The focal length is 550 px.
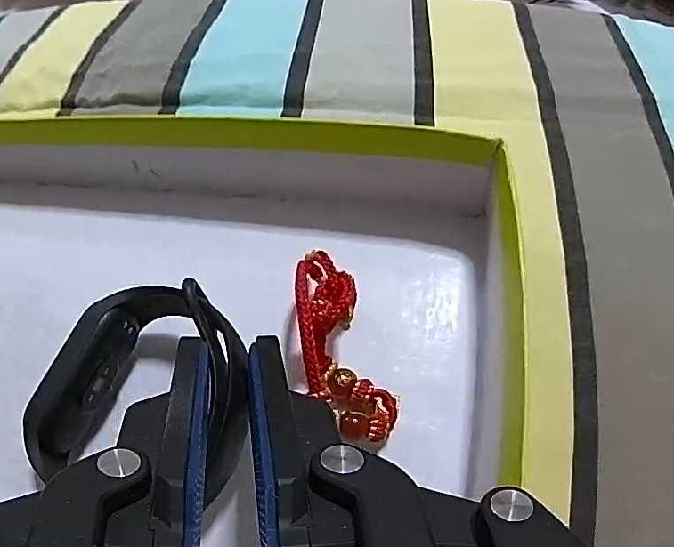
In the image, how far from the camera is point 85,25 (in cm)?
24.6

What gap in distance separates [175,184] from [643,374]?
0.539 feet

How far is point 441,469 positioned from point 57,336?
0.393 feet

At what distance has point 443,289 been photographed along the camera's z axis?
16.1cm

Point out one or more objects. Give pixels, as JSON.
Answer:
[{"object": "black fitness band", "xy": [93, 378]}]

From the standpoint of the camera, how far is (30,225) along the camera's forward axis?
6.99 inches

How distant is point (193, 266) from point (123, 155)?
4.7cm

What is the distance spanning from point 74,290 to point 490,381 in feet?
0.43

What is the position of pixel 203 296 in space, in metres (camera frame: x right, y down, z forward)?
(-0.034, 0.006, 0.139)

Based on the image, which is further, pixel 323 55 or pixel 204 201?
pixel 323 55

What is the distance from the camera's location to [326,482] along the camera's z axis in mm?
77

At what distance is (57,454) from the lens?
11.9 cm

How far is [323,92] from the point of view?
0.21 m

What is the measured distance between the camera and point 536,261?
0.548 ft

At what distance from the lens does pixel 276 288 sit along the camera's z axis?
163 mm

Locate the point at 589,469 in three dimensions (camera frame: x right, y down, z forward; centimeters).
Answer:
(7.1, 5.3, 13.1)

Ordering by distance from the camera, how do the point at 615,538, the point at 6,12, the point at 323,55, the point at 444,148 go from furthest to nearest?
1. the point at 6,12
2. the point at 323,55
3. the point at 444,148
4. the point at 615,538

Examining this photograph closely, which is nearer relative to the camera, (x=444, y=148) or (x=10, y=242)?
(x=444, y=148)
